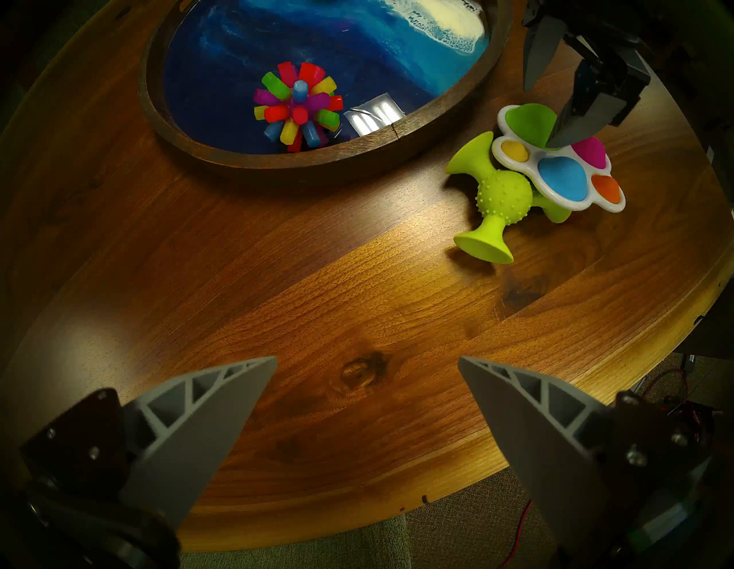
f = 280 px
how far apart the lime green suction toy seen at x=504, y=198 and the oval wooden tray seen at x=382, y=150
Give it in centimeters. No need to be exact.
Roughly 11 centimetres.
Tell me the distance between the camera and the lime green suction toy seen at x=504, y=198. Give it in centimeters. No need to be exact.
Roughly 21 centimetres.
